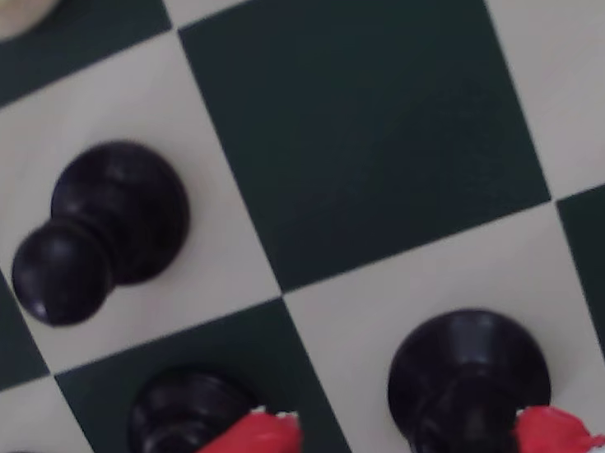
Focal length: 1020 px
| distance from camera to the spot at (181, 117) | 125mm |
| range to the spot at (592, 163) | 121mm |
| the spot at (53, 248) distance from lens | 103mm |
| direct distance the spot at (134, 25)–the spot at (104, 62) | 6mm |
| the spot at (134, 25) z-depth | 122mm |
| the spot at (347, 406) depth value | 135mm |
